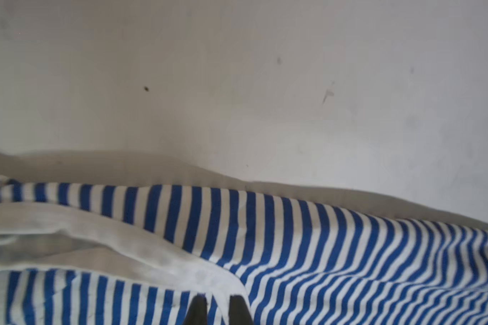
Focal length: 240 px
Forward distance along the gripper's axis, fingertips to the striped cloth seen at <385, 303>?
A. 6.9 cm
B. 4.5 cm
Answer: B. 4.5 cm
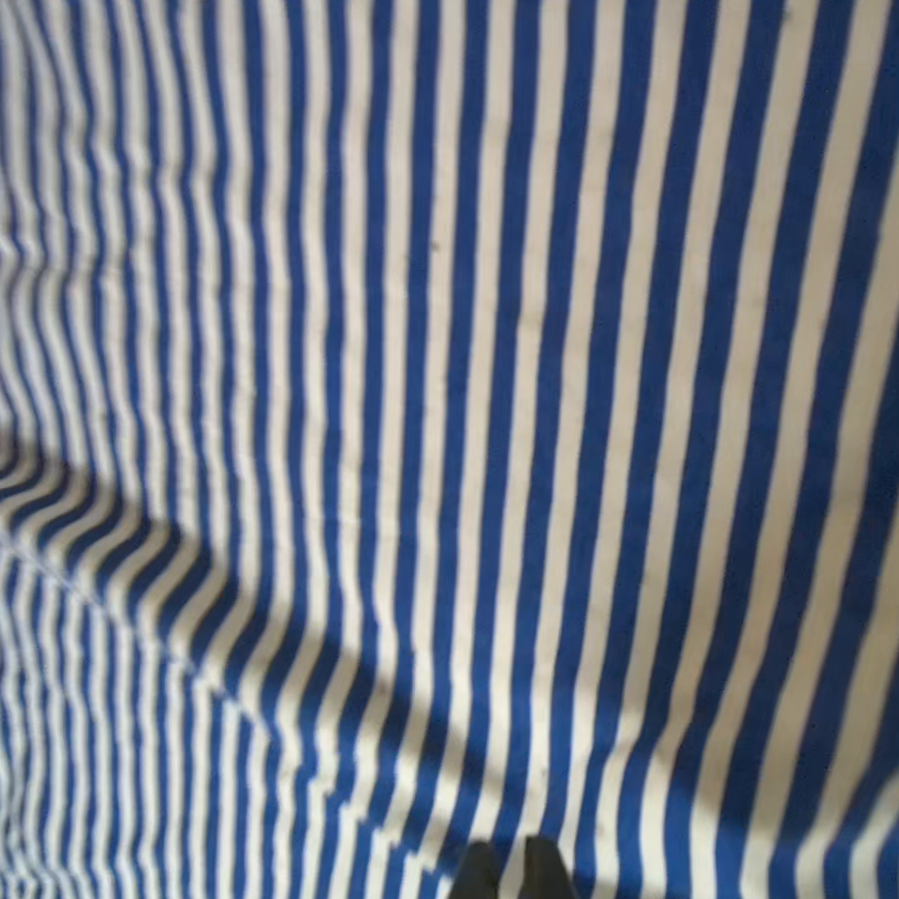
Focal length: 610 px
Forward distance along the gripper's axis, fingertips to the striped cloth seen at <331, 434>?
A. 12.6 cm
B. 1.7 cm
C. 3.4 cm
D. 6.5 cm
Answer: D. 6.5 cm
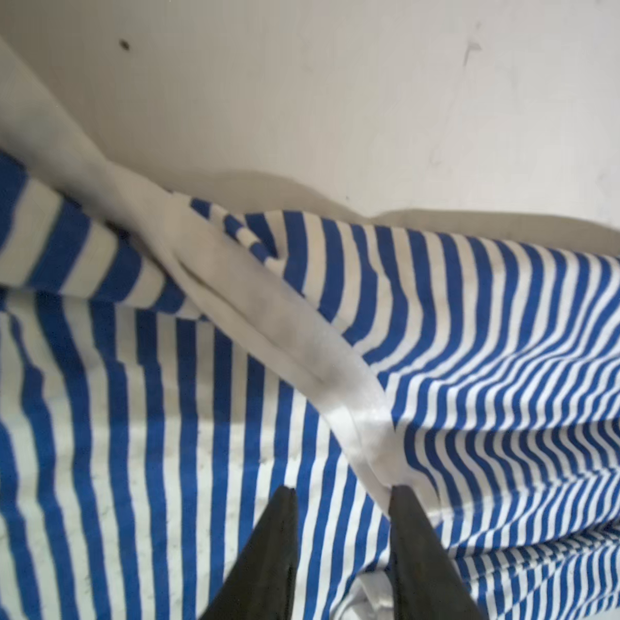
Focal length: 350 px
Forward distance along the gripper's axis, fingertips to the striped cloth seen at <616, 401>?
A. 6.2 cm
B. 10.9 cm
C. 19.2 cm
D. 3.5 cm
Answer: A. 6.2 cm
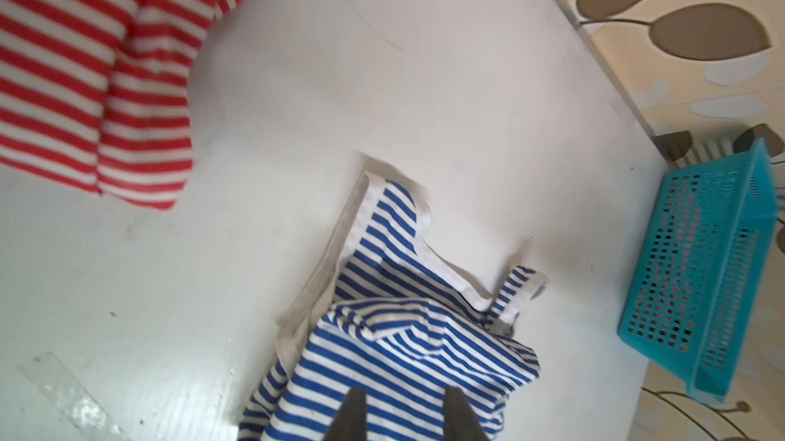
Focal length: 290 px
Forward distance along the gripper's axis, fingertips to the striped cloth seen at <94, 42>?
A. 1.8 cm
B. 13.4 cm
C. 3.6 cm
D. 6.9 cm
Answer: D. 6.9 cm
